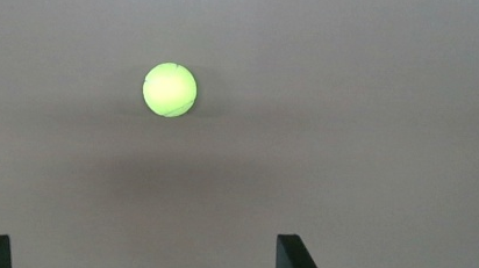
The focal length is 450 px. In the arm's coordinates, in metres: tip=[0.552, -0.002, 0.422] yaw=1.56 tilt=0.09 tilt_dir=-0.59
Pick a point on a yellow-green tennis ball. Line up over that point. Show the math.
Yellow-green tennis ball: at (171, 89)
Going straight down, the gripper lands at: (180, 73)
Offset right in the picture ≈ -0.011 m
Offset up in the picture ≈ -0.018 m
Picture right, in the arm's axes = (cos(yaw), sin(yaw)) = (cos(1.56), sin(1.56)) = (0.011, 1.000)
Picture up, in the arm's axes = (-sin(yaw), cos(yaw)) = (-1.000, 0.011)
Move = offset right * picture right + offset up * picture up = -0.011 * (0.011, 1.000) + (-0.018) * (-1.000, 0.011) = (0.018, -0.011) m
New position = tip + move = (0.552, -0.002) + (0.018, -0.011) = (0.570, -0.013) m
Length of the move = sqrt(0.018^2 + (-0.011)^2) = 0.021 m
Lined up before moving (within 0.02 m)? 0.021 >= 0.02, so no
